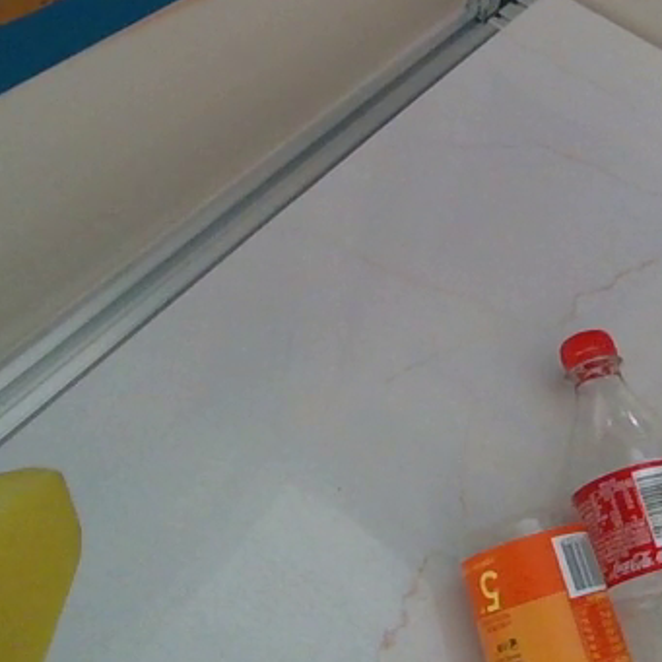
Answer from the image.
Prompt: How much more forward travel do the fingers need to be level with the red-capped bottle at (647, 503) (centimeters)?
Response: ~18.2 cm

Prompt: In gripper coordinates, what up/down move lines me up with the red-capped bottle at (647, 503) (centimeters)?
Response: down by 18.8 cm

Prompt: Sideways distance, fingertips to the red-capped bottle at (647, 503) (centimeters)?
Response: right by 8.8 cm

